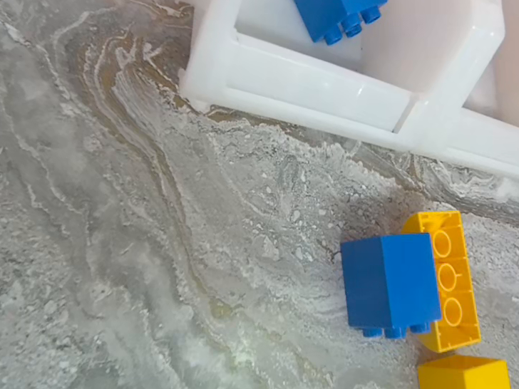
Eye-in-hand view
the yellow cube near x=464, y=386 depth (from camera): 225 mm
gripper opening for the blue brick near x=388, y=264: 43 mm
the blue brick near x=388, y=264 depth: 216 mm
